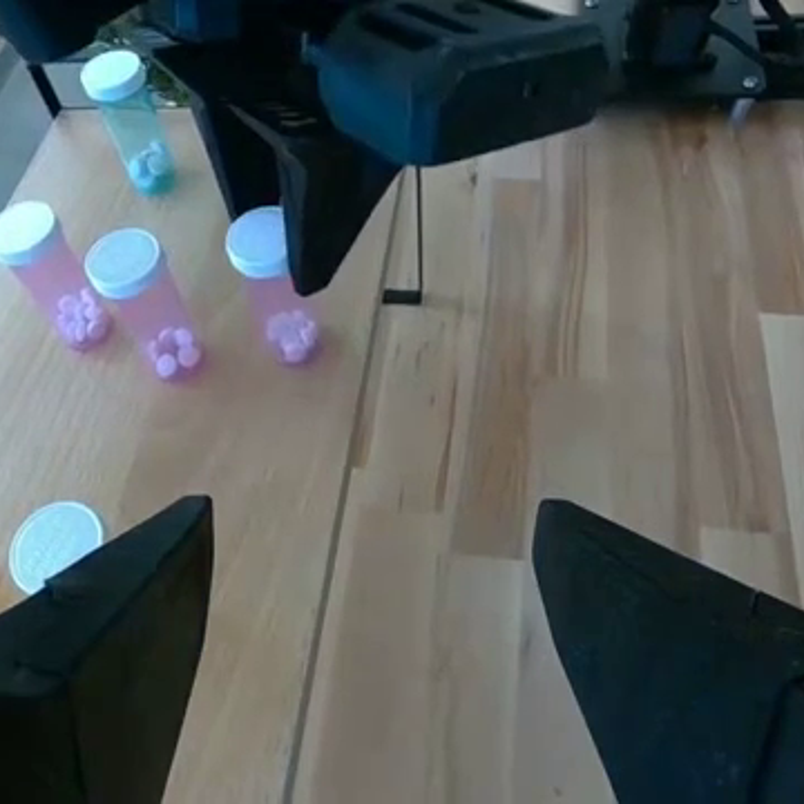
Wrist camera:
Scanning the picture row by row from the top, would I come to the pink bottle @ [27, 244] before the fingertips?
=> Yes.
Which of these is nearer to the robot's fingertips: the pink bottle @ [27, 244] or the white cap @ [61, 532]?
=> The white cap.
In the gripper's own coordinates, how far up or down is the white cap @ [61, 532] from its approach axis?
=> Down 0.041 m.
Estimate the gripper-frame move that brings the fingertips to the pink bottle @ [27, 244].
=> Left 0.117 m; up 0.022 m; forward 0.168 m.
